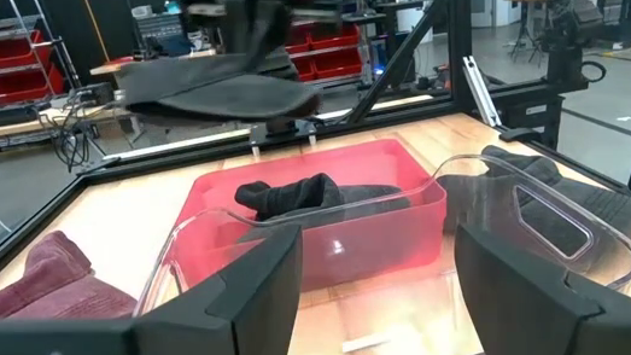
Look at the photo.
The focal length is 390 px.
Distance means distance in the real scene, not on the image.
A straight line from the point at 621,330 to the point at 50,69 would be 437.7 centimetres long.
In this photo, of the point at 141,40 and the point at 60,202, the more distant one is the point at 141,40.
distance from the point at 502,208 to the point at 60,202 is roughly 67.3 centimetres
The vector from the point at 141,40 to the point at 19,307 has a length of 356.0 centimetres.
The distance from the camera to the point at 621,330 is 4.7 centimetres.
